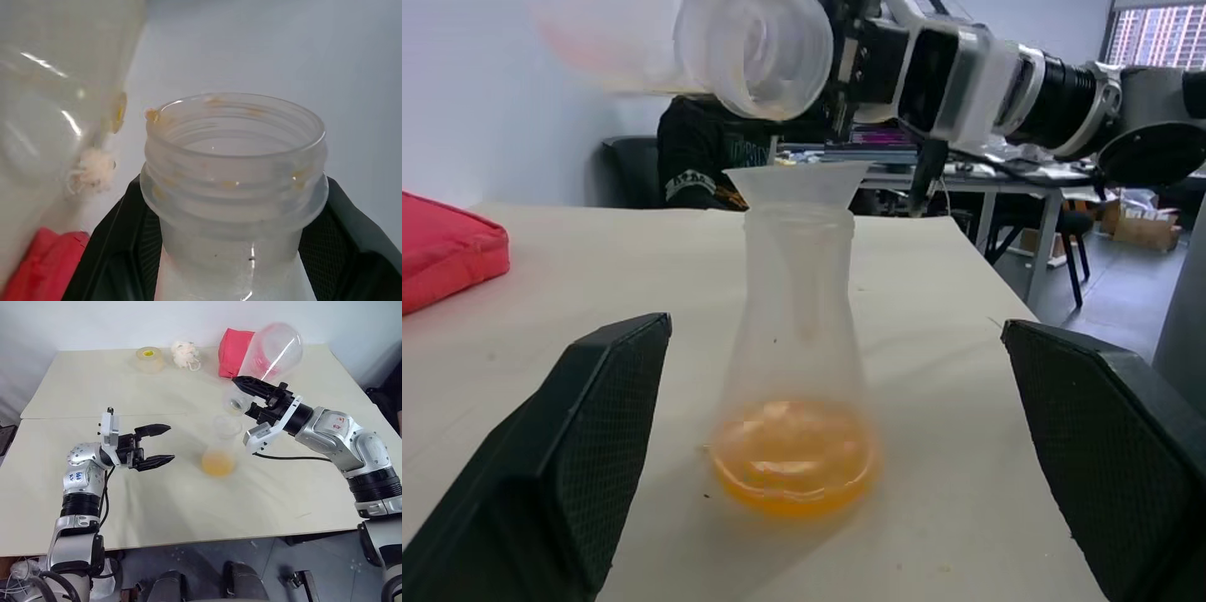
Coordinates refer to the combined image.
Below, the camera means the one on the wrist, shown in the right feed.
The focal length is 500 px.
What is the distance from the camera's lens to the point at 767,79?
0.194 metres

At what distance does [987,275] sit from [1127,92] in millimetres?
279

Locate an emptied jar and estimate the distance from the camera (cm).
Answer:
(762,52), 19.1 cm

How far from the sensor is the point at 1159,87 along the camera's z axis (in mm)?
275

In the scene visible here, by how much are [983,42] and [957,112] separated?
0.029m

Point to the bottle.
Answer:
[795,364]

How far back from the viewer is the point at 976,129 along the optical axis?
230mm

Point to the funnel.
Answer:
[795,187]

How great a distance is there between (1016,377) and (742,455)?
0.167 m

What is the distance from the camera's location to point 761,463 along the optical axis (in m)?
0.235

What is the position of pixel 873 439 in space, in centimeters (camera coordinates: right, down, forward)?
(3.7, 7.2, 26.3)

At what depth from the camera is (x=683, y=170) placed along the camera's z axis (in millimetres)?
967

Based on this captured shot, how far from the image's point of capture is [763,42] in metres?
0.190

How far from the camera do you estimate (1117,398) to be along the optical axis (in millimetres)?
67

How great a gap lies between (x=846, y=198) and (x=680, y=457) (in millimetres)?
153

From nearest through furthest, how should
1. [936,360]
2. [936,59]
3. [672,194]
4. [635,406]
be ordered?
[635,406] < [936,59] < [936,360] < [672,194]

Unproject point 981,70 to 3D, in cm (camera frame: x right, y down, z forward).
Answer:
(7.8, -10.3, 21.6)

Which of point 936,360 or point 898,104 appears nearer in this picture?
point 898,104

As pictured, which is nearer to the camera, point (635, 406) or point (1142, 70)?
point (635, 406)

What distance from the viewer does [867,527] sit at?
0.212m
